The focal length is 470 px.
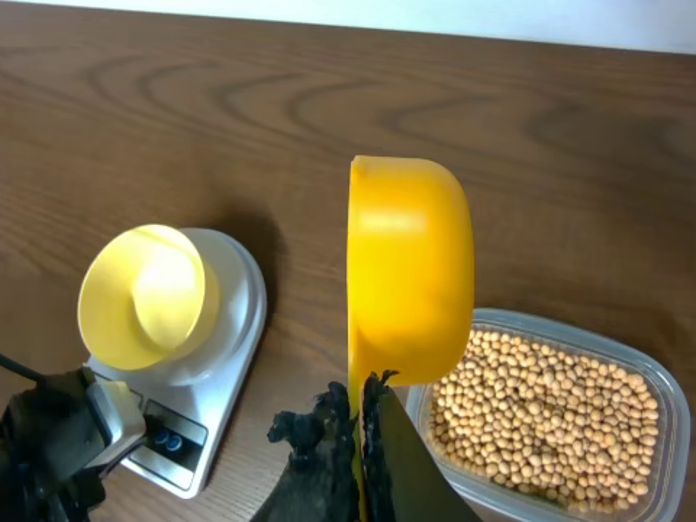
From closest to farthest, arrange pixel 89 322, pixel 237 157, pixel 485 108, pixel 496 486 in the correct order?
pixel 496 486, pixel 89 322, pixel 485 108, pixel 237 157

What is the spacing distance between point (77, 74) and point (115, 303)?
1.182 ft

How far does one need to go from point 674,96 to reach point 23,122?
28.35 inches

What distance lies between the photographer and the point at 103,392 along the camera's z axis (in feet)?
0.972

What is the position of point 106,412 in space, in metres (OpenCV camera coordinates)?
(-0.151, 0.094, 0.291)

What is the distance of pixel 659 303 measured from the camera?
0.358 metres

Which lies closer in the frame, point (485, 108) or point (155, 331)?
point (155, 331)

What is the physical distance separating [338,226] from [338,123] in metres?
0.111

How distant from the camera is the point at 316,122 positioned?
0.480 meters

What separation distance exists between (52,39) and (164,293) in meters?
0.455

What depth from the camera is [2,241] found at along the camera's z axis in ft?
1.770

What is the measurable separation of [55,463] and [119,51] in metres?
0.496

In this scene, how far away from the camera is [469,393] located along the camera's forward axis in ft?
1.064

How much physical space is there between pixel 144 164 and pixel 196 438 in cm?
30.3

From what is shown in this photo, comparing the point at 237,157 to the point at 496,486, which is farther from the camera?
the point at 237,157

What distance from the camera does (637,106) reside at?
1.335 ft

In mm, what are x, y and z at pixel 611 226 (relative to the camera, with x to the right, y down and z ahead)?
(214, -28, 383)

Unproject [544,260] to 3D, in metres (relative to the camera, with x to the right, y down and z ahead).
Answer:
(0.162, -0.001, 0.388)

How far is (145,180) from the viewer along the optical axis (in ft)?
1.683

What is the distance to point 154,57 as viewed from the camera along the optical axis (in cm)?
56.5

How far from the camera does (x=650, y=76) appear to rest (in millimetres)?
412

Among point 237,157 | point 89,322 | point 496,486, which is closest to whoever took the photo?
point 496,486

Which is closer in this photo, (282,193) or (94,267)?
(94,267)
